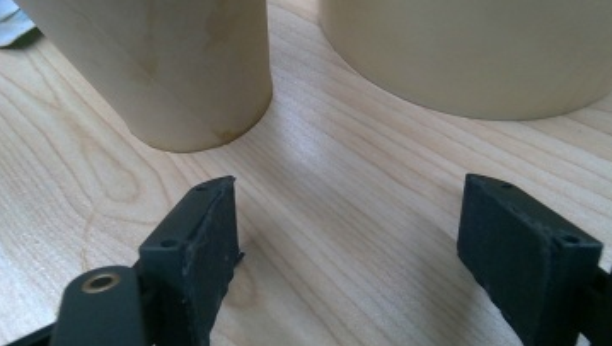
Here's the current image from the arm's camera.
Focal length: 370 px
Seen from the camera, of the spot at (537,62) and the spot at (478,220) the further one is the spot at (537,62).
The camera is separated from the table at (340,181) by 11.8 cm.
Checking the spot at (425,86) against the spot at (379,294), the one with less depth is the spot at (379,294).
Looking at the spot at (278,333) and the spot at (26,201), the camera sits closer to the spot at (278,333).
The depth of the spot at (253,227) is 11.0 cm.
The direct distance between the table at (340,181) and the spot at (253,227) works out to 3.1 cm.
